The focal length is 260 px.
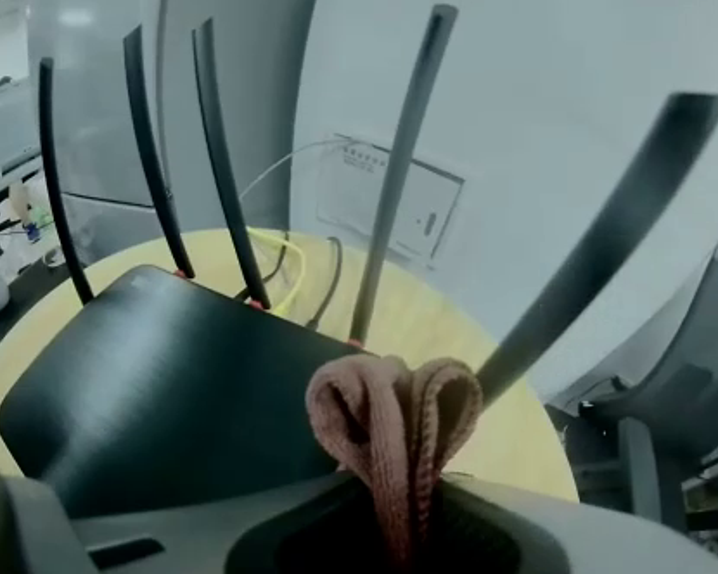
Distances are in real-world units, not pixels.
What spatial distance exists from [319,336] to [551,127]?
48.0 centimetres

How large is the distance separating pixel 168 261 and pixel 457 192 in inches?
18.16

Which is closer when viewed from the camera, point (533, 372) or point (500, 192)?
point (500, 192)

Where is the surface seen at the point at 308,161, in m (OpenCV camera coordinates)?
(-0.120, -0.292, 0.601)

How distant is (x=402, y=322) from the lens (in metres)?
0.26

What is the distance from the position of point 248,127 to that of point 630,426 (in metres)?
1.02

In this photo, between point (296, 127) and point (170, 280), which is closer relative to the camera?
point (170, 280)

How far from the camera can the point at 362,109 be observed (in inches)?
19.02

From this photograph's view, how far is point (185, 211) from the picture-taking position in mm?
519

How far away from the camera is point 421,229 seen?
0.52 meters

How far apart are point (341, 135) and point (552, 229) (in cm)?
45.5

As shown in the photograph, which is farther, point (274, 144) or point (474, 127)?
point (274, 144)

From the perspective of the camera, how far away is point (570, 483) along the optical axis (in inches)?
5.26

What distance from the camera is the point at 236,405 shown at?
4.95 inches

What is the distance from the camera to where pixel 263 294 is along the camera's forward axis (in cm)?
19.7

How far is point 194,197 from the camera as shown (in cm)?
53.1

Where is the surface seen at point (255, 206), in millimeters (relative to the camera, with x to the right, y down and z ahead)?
(-307, -241, 769)
